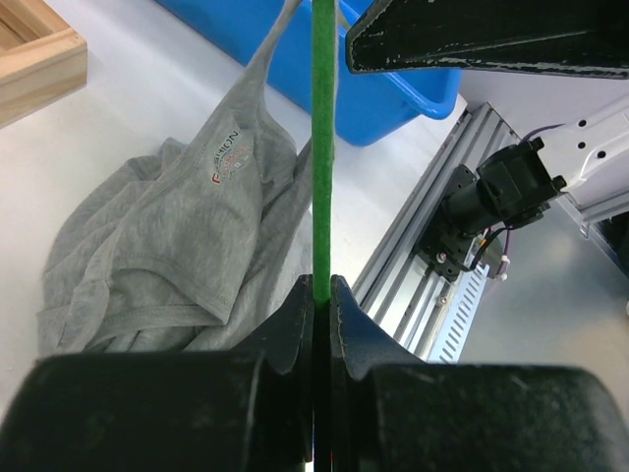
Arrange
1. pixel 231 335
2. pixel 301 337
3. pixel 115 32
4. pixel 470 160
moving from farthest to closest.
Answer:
pixel 470 160
pixel 115 32
pixel 231 335
pixel 301 337

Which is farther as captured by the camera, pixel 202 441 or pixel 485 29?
pixel 485 29

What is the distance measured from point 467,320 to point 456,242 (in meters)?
0.10

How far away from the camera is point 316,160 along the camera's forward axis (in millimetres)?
109

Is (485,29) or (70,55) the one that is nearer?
(485,29)

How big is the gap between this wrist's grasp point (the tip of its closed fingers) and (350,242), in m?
0.29

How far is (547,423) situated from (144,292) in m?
0.26

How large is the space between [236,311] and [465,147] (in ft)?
1.66

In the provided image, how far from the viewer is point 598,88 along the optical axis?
610 millimetres

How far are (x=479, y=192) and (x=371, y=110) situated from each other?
0.17 m

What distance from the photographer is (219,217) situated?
0.27m

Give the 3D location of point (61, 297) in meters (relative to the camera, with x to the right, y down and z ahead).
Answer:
(-0.178, 0.042, 0.261)

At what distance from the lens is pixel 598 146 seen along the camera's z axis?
14.63 inches

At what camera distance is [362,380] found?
0.04m

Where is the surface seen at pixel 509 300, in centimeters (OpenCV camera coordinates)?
(26.7, 9.0, 53.6)

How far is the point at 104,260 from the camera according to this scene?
243 mm

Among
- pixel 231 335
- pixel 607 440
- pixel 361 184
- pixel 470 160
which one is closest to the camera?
pixel 607 440

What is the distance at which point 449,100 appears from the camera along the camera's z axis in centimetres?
40.6

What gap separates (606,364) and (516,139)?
416 mm

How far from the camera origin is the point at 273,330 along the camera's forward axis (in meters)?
0.09

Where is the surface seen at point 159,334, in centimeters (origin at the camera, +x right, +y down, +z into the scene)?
(-10.3, 6.3, 24.7)

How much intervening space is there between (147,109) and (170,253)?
0.18m

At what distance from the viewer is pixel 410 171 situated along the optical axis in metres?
0.54

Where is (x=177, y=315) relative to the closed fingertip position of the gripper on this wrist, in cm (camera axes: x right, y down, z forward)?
(-9.2, 3.1, 9.7)

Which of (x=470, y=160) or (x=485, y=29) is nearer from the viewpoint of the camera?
(x=485, y=29)

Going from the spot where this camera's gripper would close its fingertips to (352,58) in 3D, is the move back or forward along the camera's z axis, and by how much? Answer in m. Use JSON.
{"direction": "back", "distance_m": 0.039}

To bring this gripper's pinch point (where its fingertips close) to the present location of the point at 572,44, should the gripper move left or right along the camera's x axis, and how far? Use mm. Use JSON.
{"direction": "right", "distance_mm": 67}
